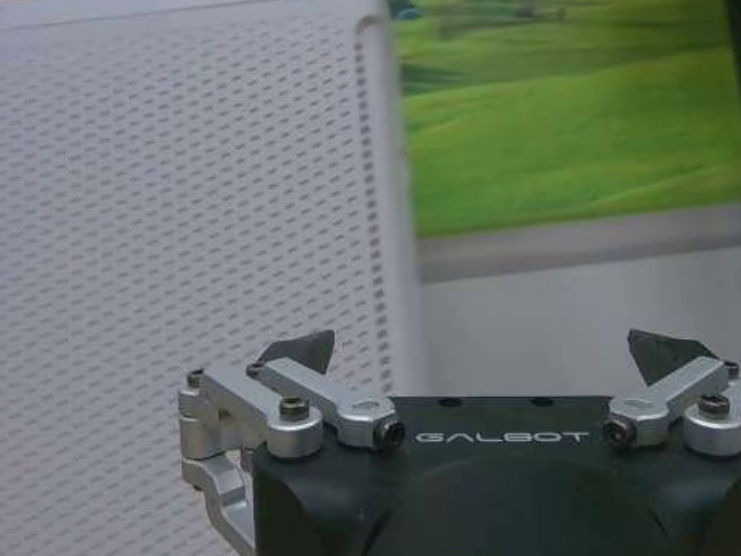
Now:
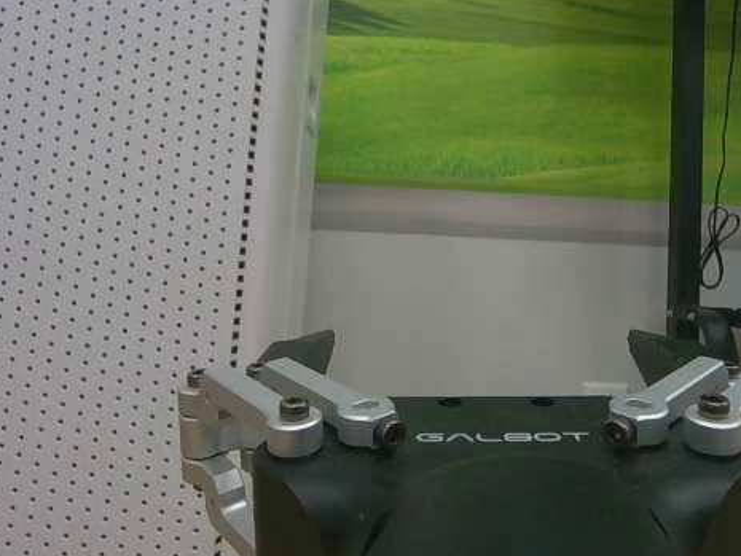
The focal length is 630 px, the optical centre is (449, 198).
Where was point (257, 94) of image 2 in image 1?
[369, 171]
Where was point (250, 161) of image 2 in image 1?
[373, 235]
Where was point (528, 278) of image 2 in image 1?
[630, 298]
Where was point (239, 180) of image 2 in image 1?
[367, 255]
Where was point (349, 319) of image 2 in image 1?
[464, 360]
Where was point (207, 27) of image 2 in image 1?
[313, 119]
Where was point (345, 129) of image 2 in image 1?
[426, 184]
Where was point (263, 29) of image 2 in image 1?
[364, 111]
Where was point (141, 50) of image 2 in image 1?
[258, 149]
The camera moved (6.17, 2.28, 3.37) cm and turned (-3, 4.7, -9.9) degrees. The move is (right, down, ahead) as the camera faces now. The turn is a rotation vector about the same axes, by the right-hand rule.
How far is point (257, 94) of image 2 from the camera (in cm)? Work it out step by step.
Match in image 1: (369, 171)
Lens distortion: small
Corrected for the turn = (369, 171) rotated by (3, -4.7, 9.9) degrees = (324, 119)
Shift in x = 324 − 257 = 67 px
Pixels from centre = 324 − 449 = -125 px
Depth = (focal length × move right − pixels from centre × move ahead) / shift = (630 × 6.17 − (-125) × 3.37) / 67 = (3887.1 − (-421.25)) / 67 = 4308.35 / 67 = 64.3 cm
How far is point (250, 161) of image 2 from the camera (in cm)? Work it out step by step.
Match in image 1: (373, 235)
Lens distortion: small
Corrected for the turn = (373, 235) rotated by (3, -4.7, 9.9) degrees = (318, 184)
Shift in x = 318 − 250 = 68 px
Pixels from centre = 318 − 449 = -131 px
Depth = (focal length × move right − pixels from centre × move ahead) / shift = (630 × 6.17 − (-131) × 3.37) / 68 = (3887.1 − (-441.47)) / 68 = 4328.57 / 68 = 63.7 cm
